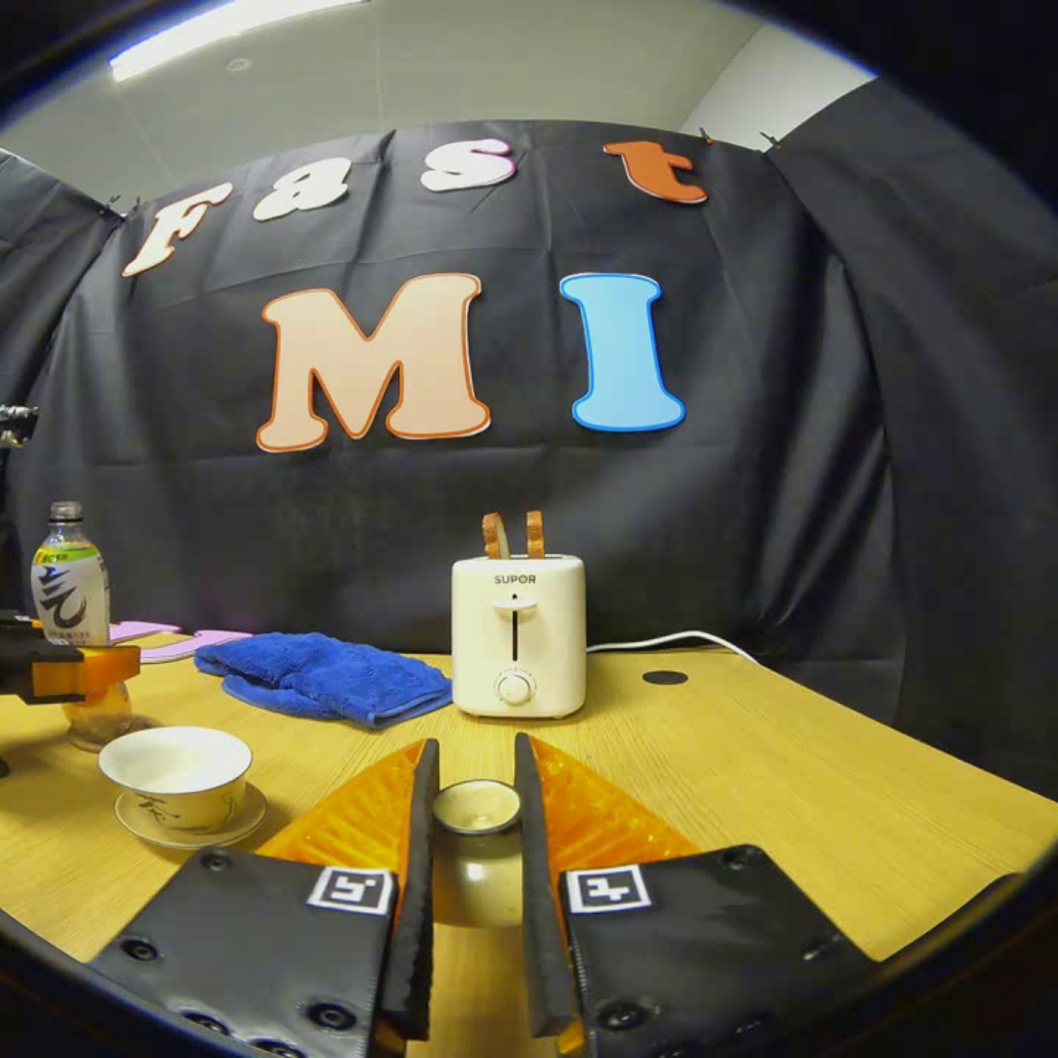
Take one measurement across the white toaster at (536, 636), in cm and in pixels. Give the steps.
Actual size ~ 13.2 cm
Edge pixels: (451, 636), (585, 636)
Size in the image = 585 - 451 = 134 px
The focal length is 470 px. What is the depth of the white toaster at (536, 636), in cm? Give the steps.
Depth = focal length * actual size / size in the image = 470 * 13.2 / 134 = 46.3 cm
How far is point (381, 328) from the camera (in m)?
0.702
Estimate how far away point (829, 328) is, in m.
0.573
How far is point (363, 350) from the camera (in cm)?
70.6
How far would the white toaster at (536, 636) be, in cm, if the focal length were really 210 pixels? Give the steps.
Depth = focal length * actual size / size in the image = 210 * 13.2 / 134 = 20.7 cm
